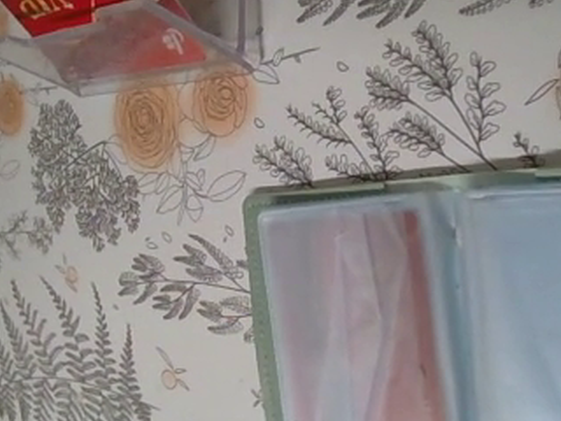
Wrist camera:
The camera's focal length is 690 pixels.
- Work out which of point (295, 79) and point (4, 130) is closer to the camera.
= point (295, 79)
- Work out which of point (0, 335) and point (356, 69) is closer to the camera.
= point (356, 69)
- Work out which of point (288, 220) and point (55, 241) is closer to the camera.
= point (288, 220)
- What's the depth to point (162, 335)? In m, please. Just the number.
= 0.275
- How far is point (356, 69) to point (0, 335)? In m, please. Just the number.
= 0.262
